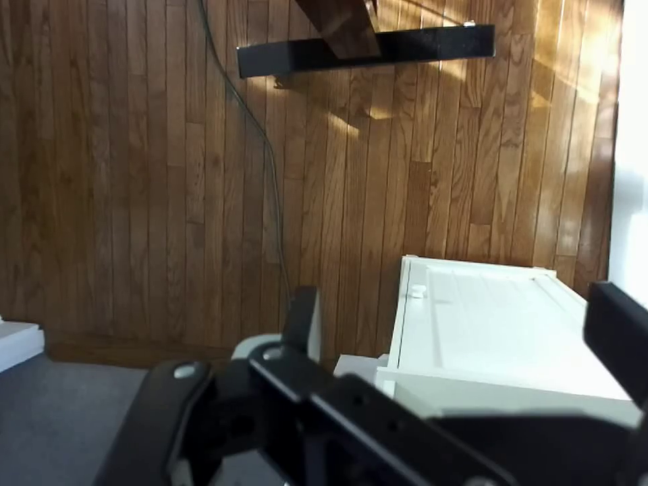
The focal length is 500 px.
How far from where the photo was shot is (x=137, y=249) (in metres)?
1.584

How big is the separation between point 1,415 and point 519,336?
5.842ft

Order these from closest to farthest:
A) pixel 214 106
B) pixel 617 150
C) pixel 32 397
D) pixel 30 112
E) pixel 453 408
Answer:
pixel 453 408 < pixel 617 150 < pixel 214 106 < pixel 30 112 < pixel 32 397

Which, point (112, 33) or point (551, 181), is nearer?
point (551, 181)

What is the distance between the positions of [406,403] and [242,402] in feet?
1.519

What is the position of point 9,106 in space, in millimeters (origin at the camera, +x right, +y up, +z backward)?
(-966, 419, -1600)

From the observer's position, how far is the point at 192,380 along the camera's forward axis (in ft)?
0.352

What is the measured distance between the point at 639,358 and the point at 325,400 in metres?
0.089

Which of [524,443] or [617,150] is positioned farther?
[617,150]

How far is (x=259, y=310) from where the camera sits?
153.3 centimetres

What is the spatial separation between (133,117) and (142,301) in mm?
566

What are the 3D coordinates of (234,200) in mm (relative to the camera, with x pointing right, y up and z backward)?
(-264, 125, -1497)

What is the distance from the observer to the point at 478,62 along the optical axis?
130.9 centimetres

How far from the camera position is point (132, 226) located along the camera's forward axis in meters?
1.576

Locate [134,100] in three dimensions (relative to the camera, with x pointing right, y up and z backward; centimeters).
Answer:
(-55.9, 42.3, -151.4)

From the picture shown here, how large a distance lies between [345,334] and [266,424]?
1398 mm

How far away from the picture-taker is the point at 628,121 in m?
1.221

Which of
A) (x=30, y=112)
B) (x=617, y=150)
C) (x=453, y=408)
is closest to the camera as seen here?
(x=453, y=408)

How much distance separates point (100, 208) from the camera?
1589 mm

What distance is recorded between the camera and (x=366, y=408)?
8.9 centimetres

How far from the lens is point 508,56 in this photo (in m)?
1.293

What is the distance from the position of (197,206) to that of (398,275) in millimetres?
638

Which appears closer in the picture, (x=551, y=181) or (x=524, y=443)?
(x=524, y=443)
